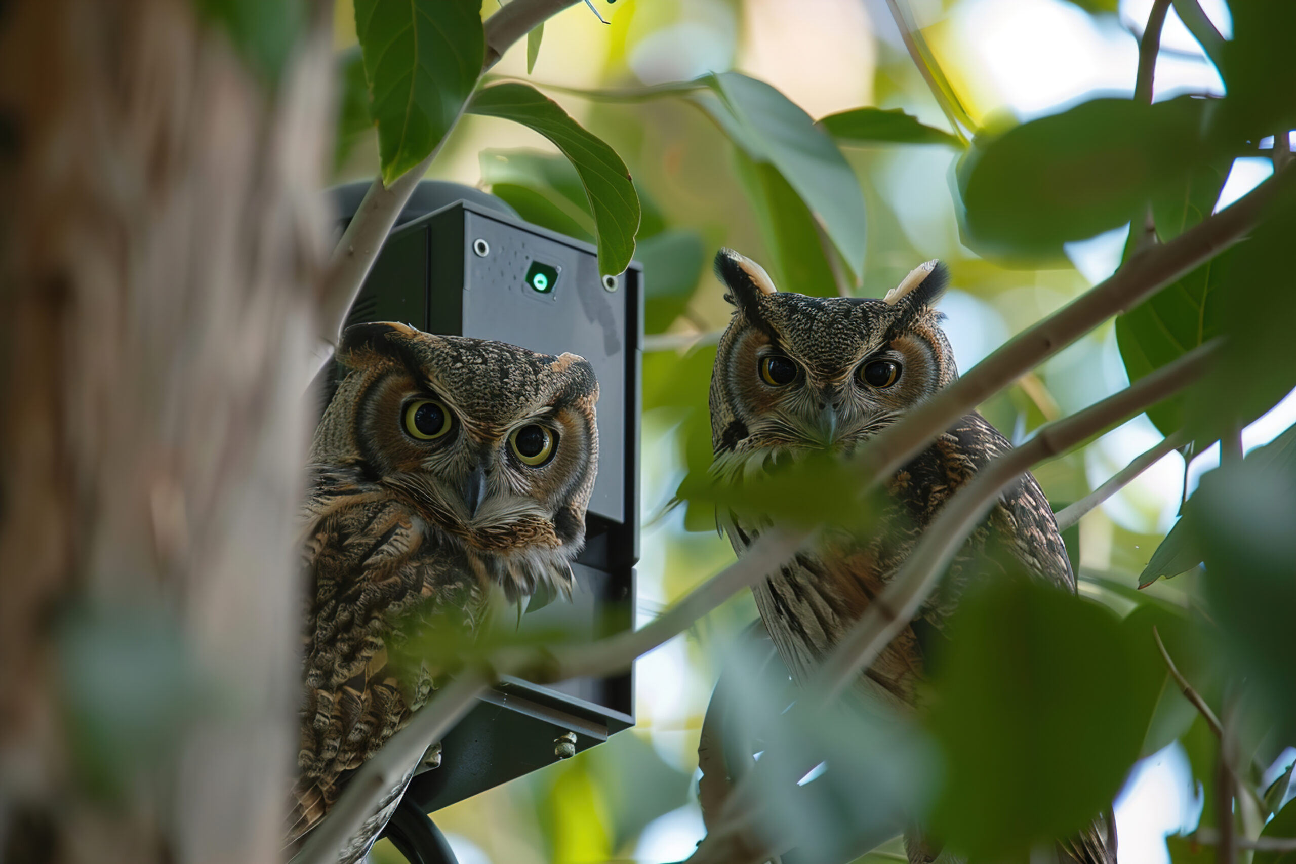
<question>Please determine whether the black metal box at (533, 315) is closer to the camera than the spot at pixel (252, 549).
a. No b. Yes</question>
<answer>a. No</answer>
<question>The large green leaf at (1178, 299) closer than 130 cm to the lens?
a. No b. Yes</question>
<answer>b. Yes</answer>
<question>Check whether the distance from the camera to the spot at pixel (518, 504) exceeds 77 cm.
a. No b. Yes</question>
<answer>b. Yes</answer>
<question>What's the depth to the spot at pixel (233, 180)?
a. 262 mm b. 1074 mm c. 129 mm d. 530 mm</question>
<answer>d. 530 mm</answer>
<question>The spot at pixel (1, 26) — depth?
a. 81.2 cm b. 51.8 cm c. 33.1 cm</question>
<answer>b. 51.8 cm</answer>
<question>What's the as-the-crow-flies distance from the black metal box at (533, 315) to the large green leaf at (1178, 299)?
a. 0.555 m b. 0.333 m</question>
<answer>b. 0.333 m</answer>
